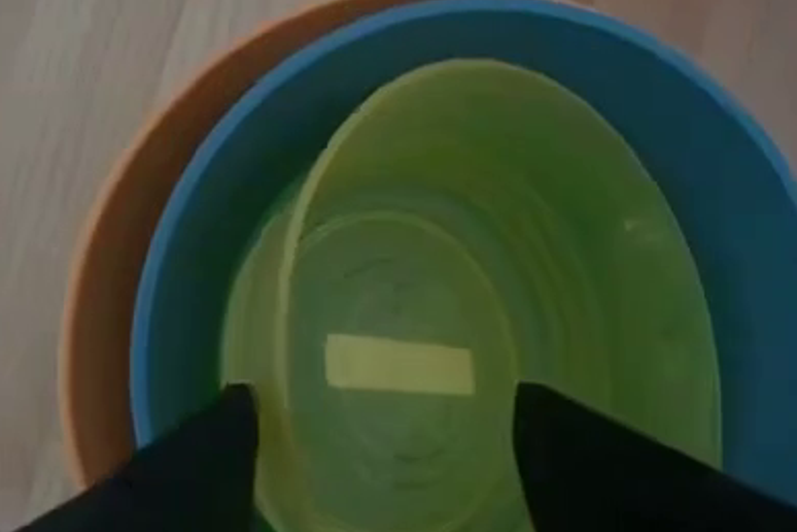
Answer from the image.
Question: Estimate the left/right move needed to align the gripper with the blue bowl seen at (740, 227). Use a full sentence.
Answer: In the left-right direction, the blue bowl seen at (740, 227) is displaced from the claw by 8.4 centimetres to the right.

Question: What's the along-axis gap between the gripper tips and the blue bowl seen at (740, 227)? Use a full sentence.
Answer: Projected onto the approach axis, the distance from the fingertips to the blue bowl seen at (740, 227) comes to 5.3 centimetres.

